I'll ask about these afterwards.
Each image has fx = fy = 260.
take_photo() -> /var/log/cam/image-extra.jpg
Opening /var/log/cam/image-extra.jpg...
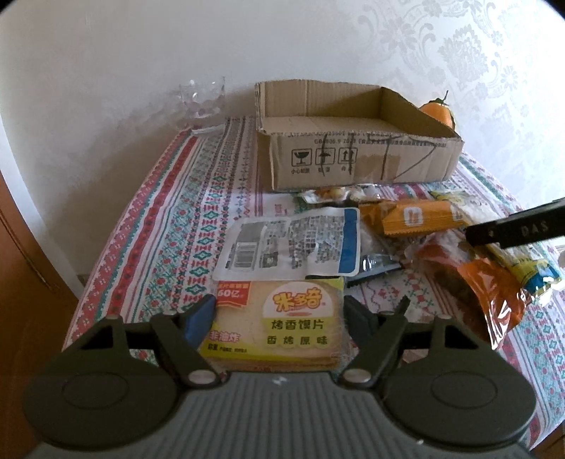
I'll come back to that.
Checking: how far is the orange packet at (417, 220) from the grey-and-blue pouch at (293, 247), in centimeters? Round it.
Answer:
10 centimetres.
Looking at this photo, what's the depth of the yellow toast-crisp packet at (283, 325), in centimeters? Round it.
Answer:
13 centimetres.
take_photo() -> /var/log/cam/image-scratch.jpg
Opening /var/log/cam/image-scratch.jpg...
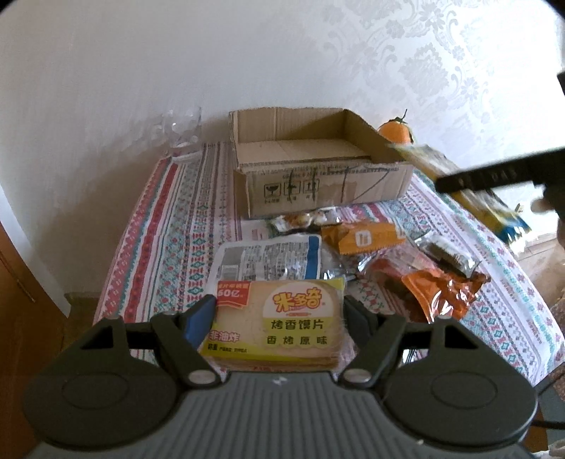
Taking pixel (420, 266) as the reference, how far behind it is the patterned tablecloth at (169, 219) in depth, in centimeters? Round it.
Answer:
9 centimetres.
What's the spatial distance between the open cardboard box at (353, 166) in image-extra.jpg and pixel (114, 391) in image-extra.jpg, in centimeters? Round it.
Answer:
27 centimetres.
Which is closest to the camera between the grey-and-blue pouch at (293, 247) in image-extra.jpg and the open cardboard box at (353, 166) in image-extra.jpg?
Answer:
The grey-and-blue pouch.
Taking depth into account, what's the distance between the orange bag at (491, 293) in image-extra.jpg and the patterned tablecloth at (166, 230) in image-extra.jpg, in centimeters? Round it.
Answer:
30 centimetres.
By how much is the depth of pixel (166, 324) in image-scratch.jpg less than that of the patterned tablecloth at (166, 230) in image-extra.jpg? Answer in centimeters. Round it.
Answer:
16 centimetres.
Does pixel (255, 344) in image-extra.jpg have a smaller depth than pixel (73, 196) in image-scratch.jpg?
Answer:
Yes.
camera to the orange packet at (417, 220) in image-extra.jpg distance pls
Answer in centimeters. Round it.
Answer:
18 centimetres.
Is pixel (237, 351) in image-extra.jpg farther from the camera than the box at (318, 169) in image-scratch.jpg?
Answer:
No.
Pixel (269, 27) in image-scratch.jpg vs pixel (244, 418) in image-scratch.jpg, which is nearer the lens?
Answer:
Pixel (244, 418) in image-scratch.jpg.
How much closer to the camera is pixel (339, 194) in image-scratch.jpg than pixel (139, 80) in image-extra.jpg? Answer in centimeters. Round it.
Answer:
5 centimetres.
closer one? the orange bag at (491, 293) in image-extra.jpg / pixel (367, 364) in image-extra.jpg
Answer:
Pixel (367, 364) in image-extra.jpg.
